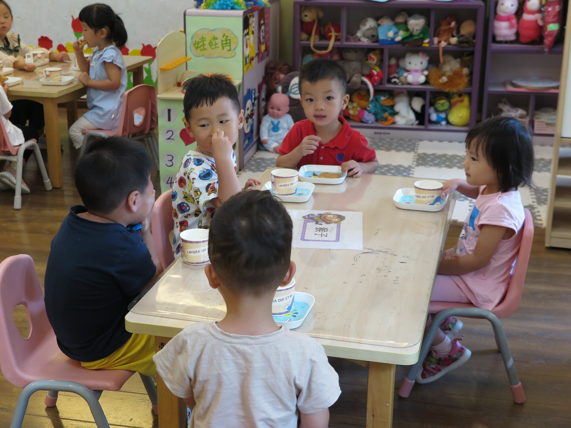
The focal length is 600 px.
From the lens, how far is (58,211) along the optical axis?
11.1 feet

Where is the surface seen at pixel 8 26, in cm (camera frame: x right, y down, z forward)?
(-194, -131, 418)

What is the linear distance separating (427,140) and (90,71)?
254 centimetres

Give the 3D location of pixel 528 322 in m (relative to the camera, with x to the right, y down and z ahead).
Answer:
(0.93, 0.41, 2.29)

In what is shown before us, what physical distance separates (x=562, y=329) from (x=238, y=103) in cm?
146

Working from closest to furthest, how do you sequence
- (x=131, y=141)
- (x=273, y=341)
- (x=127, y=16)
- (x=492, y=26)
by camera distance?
(x=273, y=341)
(x=131, y=141)
(x=492, y=26)
(x=127, y=16)

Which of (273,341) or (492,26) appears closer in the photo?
(273,341)

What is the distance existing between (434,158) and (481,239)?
105 inches

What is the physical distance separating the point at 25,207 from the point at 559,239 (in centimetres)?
288

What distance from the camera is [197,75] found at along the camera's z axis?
301cm

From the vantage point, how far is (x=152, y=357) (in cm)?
139

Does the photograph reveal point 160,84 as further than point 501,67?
No

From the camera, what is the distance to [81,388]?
1342 mm

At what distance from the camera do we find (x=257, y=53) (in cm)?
422

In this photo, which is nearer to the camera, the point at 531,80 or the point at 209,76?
the point at 209,76

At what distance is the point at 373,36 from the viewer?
459 cm

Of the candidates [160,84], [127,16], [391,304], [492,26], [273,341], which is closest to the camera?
[273,341]

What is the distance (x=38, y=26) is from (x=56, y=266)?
4687 millimetres

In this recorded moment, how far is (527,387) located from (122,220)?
1368 mm

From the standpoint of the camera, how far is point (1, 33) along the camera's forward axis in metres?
4.16

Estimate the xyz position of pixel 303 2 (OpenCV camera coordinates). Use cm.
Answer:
(14, -160, 452)

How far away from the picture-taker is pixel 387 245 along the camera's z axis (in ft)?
5.01

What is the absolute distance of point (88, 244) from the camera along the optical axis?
1.34 metres
